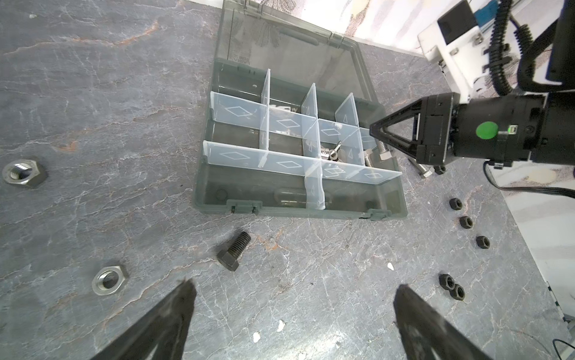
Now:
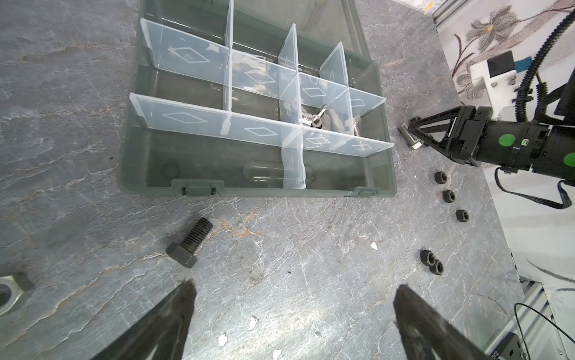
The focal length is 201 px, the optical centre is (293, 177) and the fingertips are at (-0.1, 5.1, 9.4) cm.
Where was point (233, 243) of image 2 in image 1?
[265, 255]
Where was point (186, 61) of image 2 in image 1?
[235, 115]
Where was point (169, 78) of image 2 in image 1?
[222, 127]
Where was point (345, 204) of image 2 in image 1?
[361, 226]
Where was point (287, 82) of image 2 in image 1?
[309, 126]
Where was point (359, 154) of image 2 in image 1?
[372, 182]
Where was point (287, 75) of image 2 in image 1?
[309, 121]
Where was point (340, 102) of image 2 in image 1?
[353, 139]
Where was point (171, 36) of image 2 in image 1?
[227, 100]
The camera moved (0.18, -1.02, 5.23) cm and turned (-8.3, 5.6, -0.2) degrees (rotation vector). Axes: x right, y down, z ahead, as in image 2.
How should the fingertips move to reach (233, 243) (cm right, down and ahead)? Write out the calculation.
In image 1: (265, 255)
Lens distortion: small, but non-square pixels can throw off triangulation
Depth by eye ≈ 21.3 cm
Right of the camera ≈ -6.5 cm
Down from the camera ≈ 6.5 cm
Offset = (right, down, depth) - fingertips = (-6.5, 6.5, 21.3) - (-0.1, 5.1, 9.4) = (-6.4, 1.4, 11.9) cm
Would the fingertips close on that exact spot? no
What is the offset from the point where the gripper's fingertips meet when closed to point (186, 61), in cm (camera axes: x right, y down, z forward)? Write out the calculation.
In image 1: (235, 115)
Lens distortion: small
With the camera's turn undone = (235, 115) rotated by (8.3, -5.6, 0.2) degrees = (209, 78)
Disparity in x = 209 - 186 = 23 px
Pixels from centre = 209 - 293 = -84 px
Depth = (focal length · move right - pixels from centre · move ahead) / disparity = (201 · 0.18 - (-84) · 5.23) / 23 = (36.18 - (-439.32)) / 23 = 475.5 / 23 = 20.7 cm
Right of the camera ≈ -11.1 cm
Down from the camera ≈ -11.2 cm
Offset = (right, down, depth) - fingertips = (-11.1, -11.2, 20.7) - (-0.1, 5.1, 9.4) = (-11.0, -16.3, 11.3) cm
Would the fingertips close on that exact spot? no
